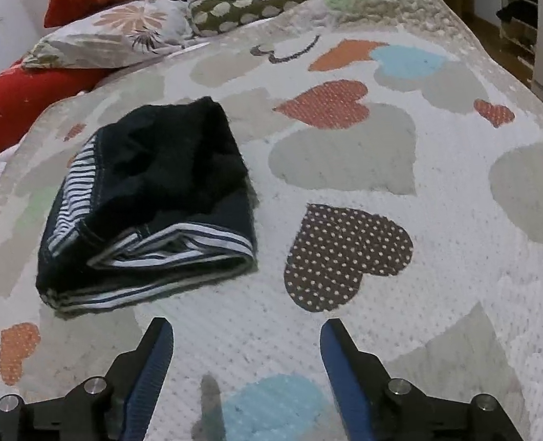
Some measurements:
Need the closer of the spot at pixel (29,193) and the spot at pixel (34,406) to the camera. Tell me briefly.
Going with the spot at pixel (34,406).
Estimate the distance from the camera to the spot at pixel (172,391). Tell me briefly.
Approximately 13.9 cm.
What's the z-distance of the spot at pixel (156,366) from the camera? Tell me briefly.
I'd say 9.2 cm.
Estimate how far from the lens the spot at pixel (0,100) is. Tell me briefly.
Roughly 49.1 cm.
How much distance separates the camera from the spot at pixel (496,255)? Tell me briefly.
It's roughly 14.7 cm from the lens.
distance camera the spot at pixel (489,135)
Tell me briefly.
Roughly 21.1 cm.
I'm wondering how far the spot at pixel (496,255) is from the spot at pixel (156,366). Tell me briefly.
Best guess: 18.1 cm.
